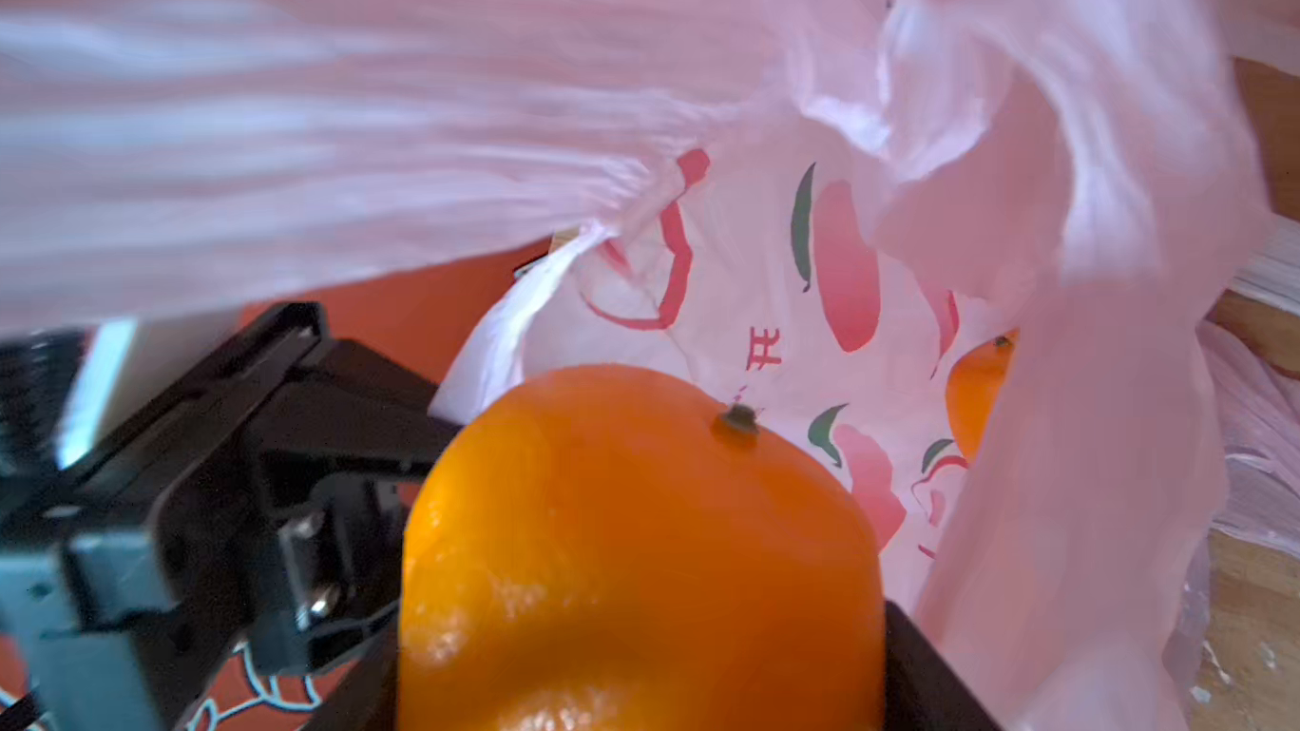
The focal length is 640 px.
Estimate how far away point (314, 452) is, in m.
0.146
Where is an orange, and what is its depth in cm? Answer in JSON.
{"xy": [641, 626], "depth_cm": 7.0}
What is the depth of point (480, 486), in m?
0.078
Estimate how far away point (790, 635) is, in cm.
7.2
